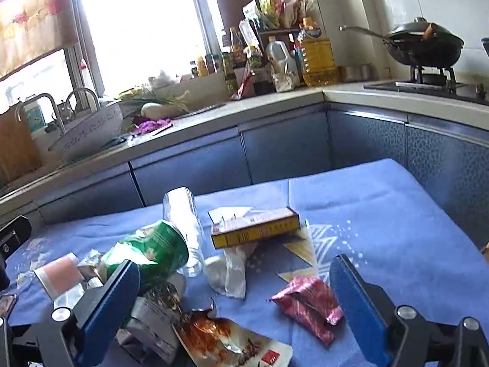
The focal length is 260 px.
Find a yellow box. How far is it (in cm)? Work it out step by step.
Pixel: (256, 229)
Opposite edges: (211, 237), (299, 216)
Size in pixels = √((299 − 211)² + (237 − 216)²) = 90 px
Physical size ≈ 12.3 cm
Depth = focal length × physical size ÷ size in pixels = 260 × 12.3 ÷ 90 = 35.5 cm
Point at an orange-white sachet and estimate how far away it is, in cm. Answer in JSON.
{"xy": [239, 360], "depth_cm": 21.7}
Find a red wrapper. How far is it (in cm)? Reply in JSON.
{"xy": [309, 305], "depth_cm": 24.5}
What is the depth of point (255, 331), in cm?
25.2
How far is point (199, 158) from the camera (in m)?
0.859
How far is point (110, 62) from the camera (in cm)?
120.5
